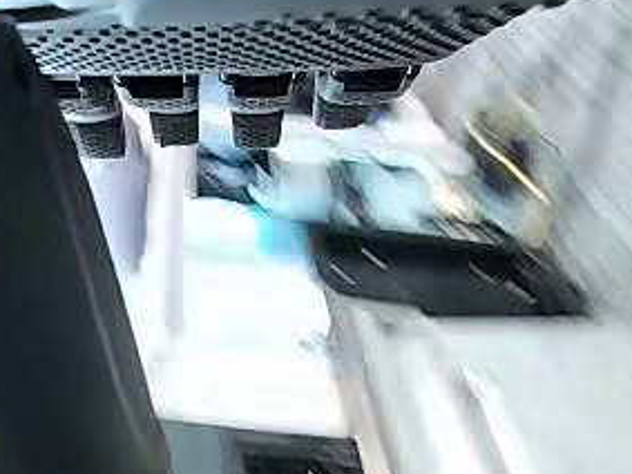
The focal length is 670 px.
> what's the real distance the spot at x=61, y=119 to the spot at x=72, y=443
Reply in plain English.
Straight-line distance, the spot at x=61, y=119 to the spot at x=72, y=443: 1.3 inches.
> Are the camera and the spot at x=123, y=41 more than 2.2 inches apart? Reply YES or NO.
YES
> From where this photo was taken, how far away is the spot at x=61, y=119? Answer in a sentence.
The scene depth at the spot at x=61, y=119 is 2.6 inches.
